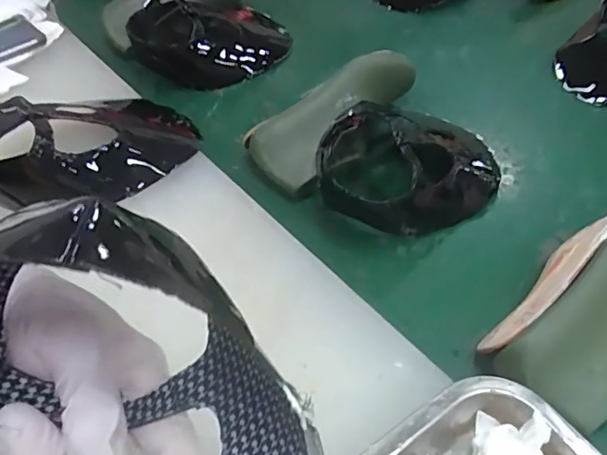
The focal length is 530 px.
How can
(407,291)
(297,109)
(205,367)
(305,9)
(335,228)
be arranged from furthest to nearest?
(305,9) > (297,109) > (335,228) > (407,291) > (205,367)

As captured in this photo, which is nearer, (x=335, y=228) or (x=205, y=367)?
(x=205, y=367)

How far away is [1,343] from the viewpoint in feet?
0.653

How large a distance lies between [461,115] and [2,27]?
578mm

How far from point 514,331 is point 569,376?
4.5 centimetres

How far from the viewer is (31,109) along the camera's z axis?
0.464 metres

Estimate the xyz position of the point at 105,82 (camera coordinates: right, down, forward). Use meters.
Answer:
(-0.223, -0.165, 0.615)

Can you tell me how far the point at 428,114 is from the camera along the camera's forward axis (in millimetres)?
599

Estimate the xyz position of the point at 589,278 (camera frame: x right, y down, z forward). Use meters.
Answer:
(0.208, 0.037, 0.375)

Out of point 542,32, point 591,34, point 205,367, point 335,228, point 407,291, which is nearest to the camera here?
point 205,367

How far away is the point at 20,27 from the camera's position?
0.680 meters

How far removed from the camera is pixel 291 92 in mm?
684

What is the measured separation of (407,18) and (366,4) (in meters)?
0.084

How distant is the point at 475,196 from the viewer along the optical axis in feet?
1.661

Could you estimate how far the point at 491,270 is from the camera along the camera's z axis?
0.460 meters

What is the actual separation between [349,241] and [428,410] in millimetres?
198

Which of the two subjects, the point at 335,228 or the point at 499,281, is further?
the point at 335,228

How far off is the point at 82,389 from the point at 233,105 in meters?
0.519

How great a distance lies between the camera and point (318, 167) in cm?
51.9

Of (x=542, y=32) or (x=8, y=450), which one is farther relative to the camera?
(x=542, y=32)

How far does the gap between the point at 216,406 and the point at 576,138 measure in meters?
0.526

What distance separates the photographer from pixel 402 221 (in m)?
0.491

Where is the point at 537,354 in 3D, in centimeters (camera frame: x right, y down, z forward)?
(16.2, 8.8, 35.9)
